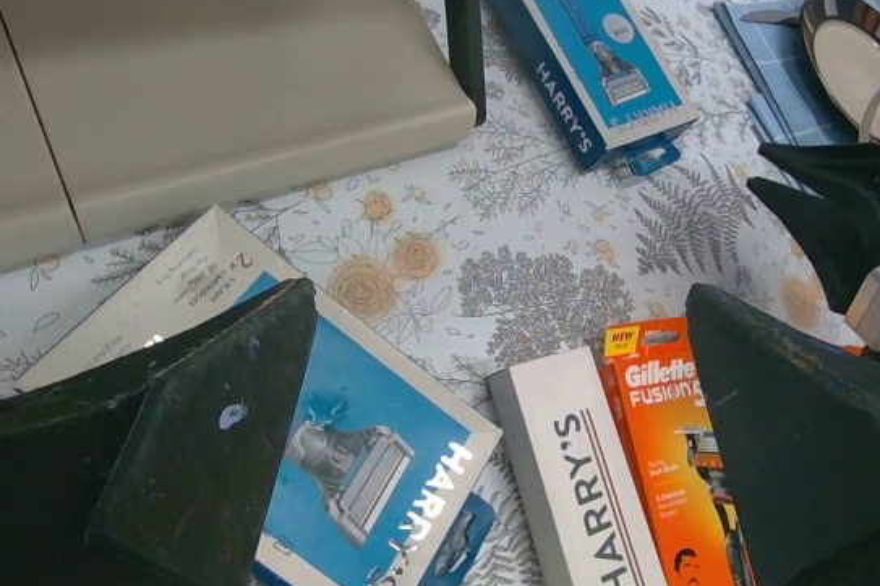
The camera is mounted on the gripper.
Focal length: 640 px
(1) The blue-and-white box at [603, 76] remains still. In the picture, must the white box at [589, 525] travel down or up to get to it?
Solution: up
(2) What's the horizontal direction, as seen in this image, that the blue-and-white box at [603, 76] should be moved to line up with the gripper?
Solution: left
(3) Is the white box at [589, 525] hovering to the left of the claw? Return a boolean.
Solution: false
